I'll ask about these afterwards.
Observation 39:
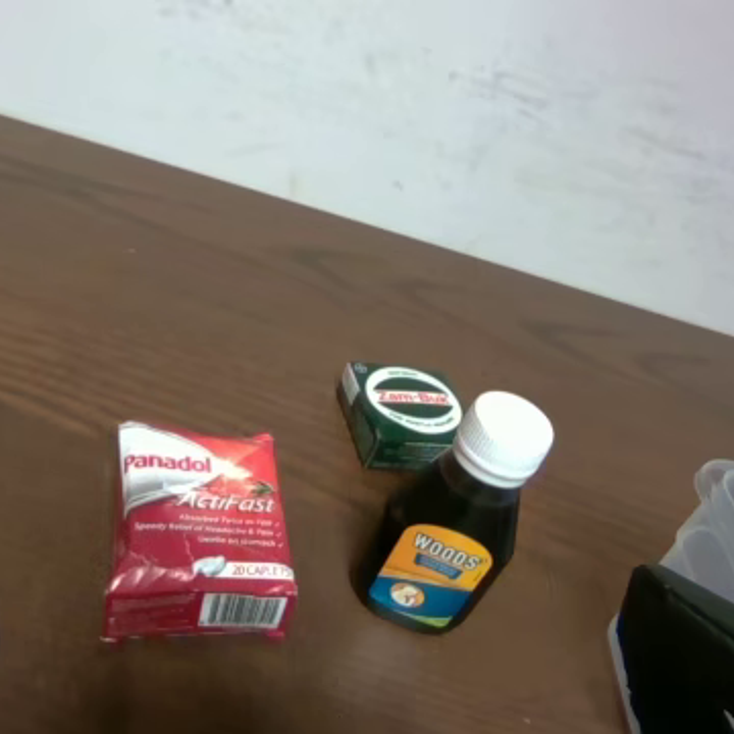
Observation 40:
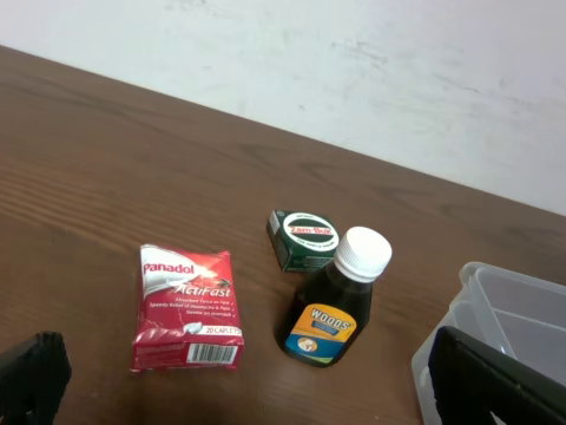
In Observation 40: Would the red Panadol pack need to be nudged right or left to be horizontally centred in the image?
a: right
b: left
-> a
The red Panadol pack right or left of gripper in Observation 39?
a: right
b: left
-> b
